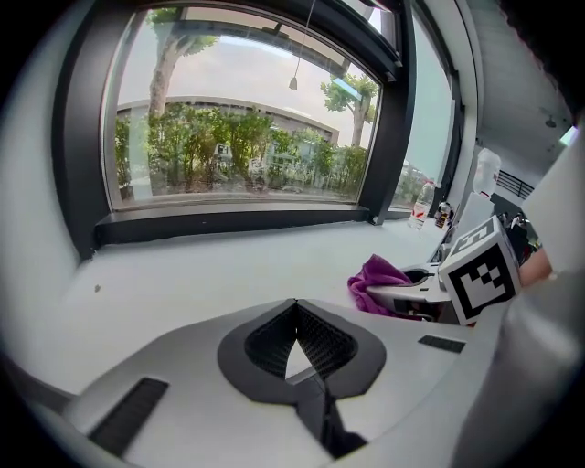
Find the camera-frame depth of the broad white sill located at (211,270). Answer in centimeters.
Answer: The depth is 20.2 cm.
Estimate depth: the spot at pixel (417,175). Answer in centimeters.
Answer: The spot at pixel (417,175) sits about 79.6 cm away.
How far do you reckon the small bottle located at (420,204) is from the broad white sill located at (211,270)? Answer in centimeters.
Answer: 93.8 cm
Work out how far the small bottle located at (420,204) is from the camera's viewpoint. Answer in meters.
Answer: Its depth is about 0.589 m.
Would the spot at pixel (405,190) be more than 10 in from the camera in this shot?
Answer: yes
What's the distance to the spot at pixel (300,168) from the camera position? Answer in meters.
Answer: I'd say 0.410 m.
